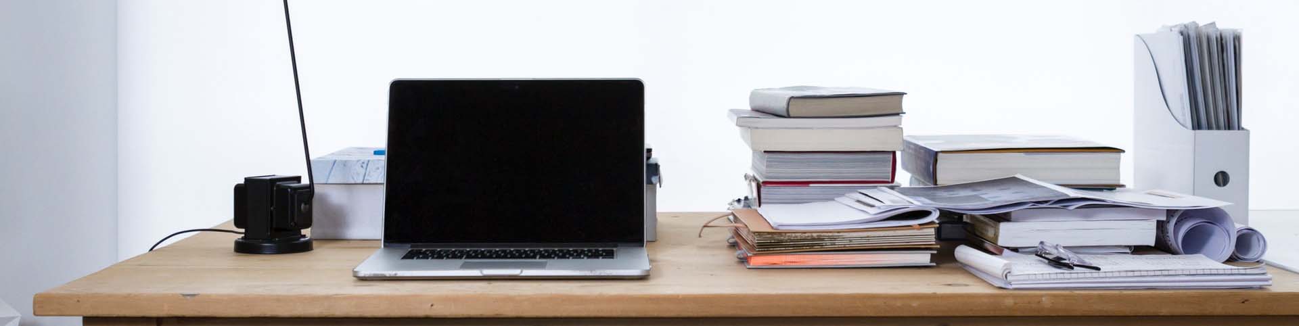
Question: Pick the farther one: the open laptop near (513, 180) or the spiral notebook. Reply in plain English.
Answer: That's the open laptop.

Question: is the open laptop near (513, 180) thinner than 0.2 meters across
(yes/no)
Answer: no

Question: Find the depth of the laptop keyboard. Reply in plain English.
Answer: Around 1.50 meters.

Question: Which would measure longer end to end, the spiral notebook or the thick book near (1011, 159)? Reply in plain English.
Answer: Going with the spiral notebook.

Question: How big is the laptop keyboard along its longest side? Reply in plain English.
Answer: That's around 0.28 meters.

